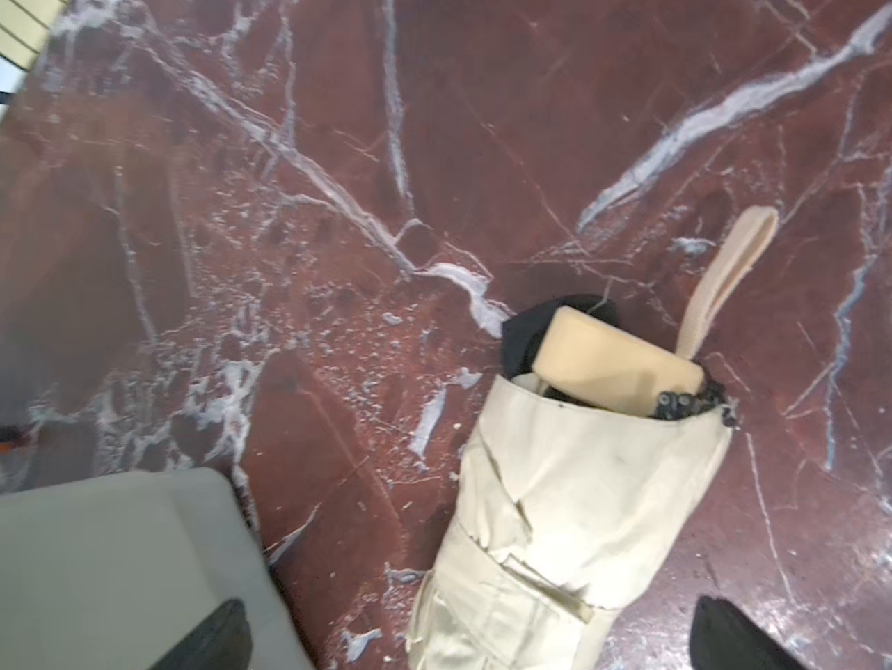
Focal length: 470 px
The approach-axis offset between the TCP and the beige umbrella near <554, 544> is 1.9 inches.
